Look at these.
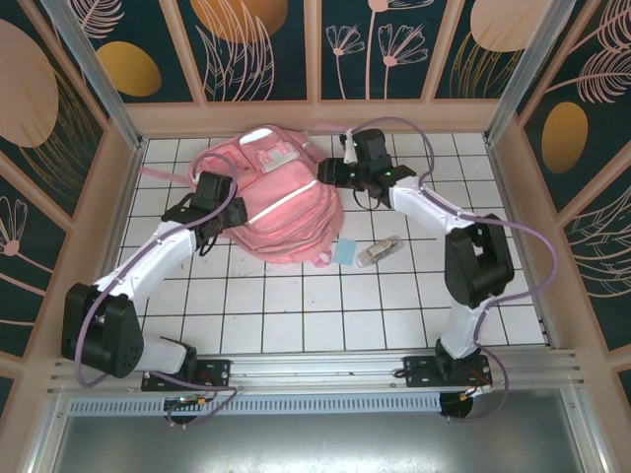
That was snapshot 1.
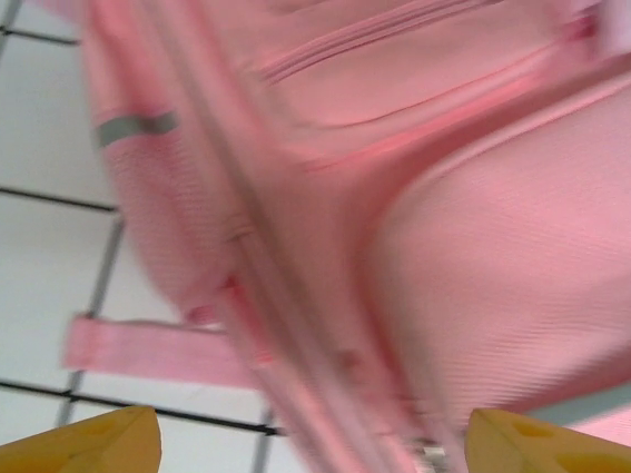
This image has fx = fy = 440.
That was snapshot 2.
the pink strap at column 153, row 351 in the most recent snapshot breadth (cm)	3
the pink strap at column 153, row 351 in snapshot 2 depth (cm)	23
